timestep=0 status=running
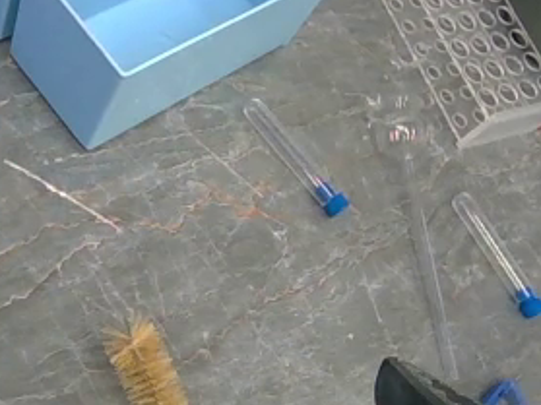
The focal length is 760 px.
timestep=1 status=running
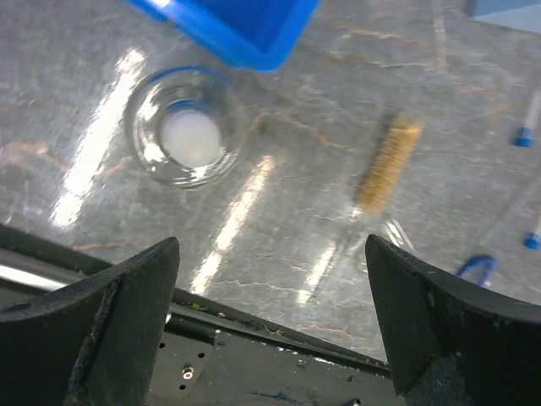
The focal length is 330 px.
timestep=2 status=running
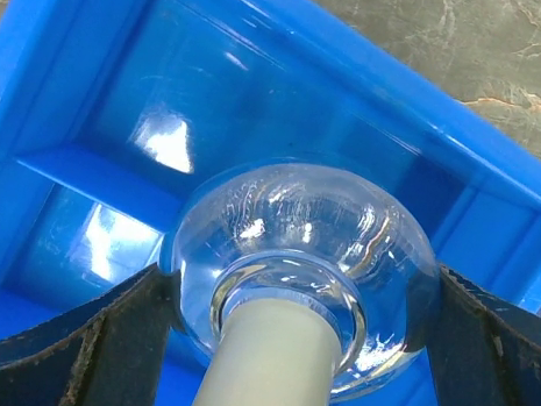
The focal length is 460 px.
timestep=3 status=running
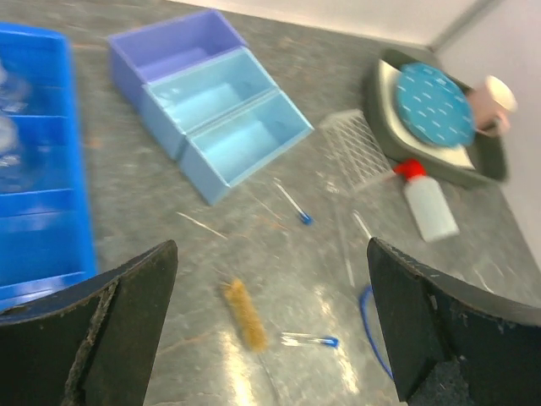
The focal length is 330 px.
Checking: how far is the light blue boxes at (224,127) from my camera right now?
I'd say 44.6cm.
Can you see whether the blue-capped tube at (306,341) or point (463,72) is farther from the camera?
The more distant is point (463,72).
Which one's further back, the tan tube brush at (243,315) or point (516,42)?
Point (516,42) is farther.
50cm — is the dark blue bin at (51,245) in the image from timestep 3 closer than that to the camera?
yep
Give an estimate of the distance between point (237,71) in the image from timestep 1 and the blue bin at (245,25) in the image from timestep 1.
3.2cm
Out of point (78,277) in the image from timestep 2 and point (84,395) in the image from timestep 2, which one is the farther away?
Point (78,277) in the image from timestep 2, it's more distant.
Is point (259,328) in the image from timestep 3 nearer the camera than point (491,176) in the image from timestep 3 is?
yep
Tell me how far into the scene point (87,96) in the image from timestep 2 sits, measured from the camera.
Looks like 20.0cm.
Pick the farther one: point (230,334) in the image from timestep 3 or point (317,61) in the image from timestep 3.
Point (317,61) in the image from timestep 3 sits farther back.
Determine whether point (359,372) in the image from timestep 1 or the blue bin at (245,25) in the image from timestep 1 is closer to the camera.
The nearer one is the blue bin at (245,25) in the image from timestep 1.
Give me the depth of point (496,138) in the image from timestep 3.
The depth is 73.9cm.
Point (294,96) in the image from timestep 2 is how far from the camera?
Maybe 22.1cm.
